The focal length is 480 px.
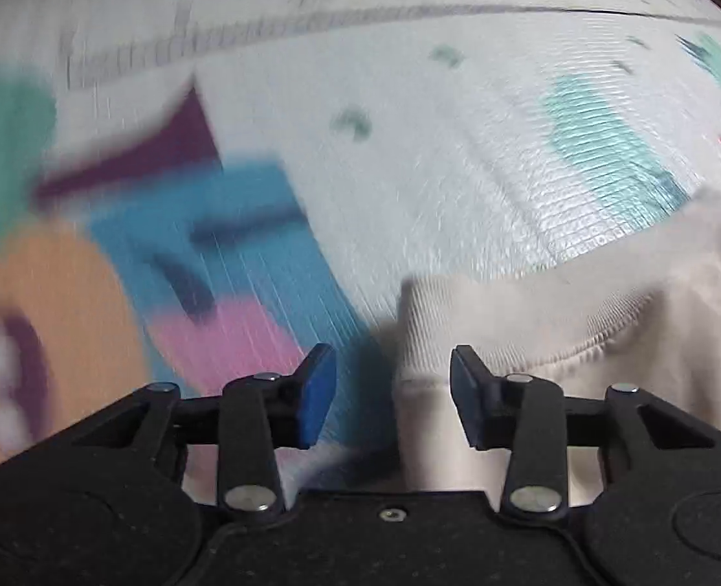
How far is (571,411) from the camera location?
89 mm

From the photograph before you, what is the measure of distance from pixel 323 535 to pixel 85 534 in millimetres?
32

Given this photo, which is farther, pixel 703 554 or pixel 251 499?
pixel 251 499

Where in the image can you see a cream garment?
(617, 346)

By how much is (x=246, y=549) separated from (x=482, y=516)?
0.031 metres

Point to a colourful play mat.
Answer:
(424,120)

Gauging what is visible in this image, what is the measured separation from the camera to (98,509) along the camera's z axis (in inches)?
2.14

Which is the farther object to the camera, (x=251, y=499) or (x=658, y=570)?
(x=251, y=499)

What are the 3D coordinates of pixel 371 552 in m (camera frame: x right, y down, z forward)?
(0.001, 0.032, 0.054)

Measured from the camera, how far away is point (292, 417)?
0.100 m

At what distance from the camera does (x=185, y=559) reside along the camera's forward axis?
1.93 inches

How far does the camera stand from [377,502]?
0.209ft

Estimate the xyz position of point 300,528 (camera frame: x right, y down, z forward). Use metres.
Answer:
(-0.008, 0.031, 0.058)

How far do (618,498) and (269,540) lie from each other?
4.7cm

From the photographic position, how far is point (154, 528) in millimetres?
53

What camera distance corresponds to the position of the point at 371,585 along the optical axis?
48 mm

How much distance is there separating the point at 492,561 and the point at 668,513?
25 mm

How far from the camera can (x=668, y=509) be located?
0.168 feet
